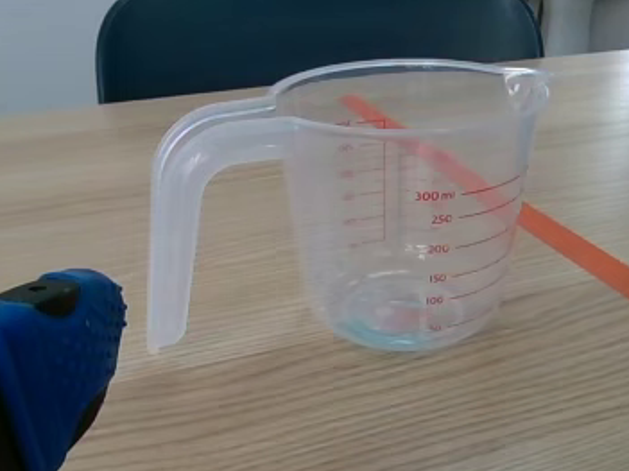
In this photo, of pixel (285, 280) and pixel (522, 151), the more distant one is pixel (285, 280).
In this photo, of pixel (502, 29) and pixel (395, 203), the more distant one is pixel (502, 29).
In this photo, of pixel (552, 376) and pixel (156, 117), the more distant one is pixel (156, 117).
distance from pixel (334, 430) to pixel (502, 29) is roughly 609mm
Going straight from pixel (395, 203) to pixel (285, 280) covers 99mm.
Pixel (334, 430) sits 211mm from the camera.
